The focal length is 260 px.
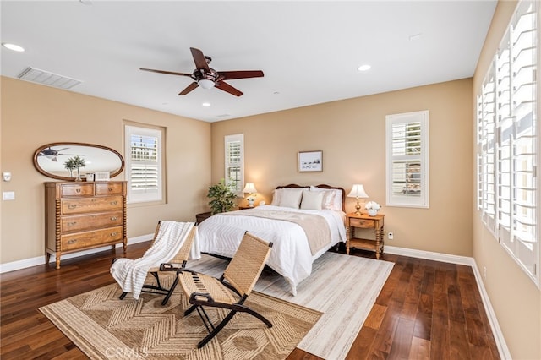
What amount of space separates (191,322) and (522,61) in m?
3.23

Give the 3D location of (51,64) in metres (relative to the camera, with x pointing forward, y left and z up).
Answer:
(3.52, 2.99, 1.58)

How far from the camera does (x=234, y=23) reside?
2.60 m

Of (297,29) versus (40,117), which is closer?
(297,29)

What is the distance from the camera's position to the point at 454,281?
3395 mm

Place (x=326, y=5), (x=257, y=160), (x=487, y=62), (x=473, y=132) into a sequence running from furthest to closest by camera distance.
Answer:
(x=257, y=160) → (x=473, y=132) → (x=487, y=62) → (x=326, y=5)

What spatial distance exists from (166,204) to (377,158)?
15.7 feet

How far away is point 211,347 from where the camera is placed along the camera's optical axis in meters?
2.12

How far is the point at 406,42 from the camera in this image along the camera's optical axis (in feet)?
9.81

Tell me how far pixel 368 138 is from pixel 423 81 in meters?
1.24

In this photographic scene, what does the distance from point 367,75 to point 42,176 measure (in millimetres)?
5518

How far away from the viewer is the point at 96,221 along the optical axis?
14.6 feet

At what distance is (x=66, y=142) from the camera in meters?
4.48

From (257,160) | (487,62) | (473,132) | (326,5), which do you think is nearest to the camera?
(326,5)

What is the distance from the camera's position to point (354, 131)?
5066 mm

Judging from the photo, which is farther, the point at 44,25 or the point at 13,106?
the point at 13,106

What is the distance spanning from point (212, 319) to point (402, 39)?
143 inches

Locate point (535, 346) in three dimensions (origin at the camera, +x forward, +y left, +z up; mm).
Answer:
(1370, -1412, -890)

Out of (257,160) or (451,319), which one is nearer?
(451,319)

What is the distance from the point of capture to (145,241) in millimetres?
5656

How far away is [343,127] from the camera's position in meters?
5.20

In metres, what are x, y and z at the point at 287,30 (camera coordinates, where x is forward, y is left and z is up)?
(2.72, -0.18, 1.59)

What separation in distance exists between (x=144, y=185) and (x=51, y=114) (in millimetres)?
2076
